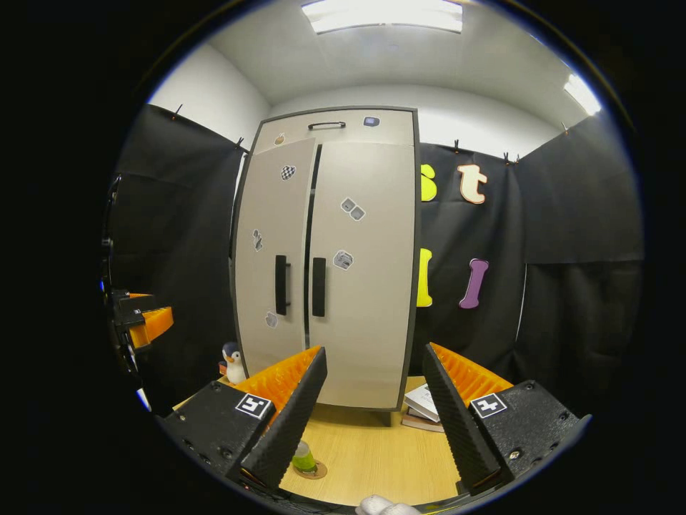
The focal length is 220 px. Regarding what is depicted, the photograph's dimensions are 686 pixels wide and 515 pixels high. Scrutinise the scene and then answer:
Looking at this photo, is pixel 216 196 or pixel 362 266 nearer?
pixel 362 266

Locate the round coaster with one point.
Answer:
(314, 469)

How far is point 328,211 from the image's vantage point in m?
0.46

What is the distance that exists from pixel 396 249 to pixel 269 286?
0.999 feet

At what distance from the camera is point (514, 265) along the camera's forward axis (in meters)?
0.89

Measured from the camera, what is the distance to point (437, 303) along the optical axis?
38.04 inches

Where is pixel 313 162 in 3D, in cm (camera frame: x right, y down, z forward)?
(-8.0, -26.4, 47.6)

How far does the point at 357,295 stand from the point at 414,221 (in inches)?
8.68

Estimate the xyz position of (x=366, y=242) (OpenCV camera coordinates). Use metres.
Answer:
(0.047, -0.036, 0.447)

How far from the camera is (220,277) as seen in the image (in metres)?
1.06

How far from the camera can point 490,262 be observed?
0.93 m

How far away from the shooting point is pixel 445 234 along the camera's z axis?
0.97 meters

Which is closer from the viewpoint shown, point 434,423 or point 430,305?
point 434,423

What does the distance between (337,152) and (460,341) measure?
3.675 feet

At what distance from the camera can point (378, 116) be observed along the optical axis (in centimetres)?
46.1

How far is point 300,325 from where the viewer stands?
1.519ft

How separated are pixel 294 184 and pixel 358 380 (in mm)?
550
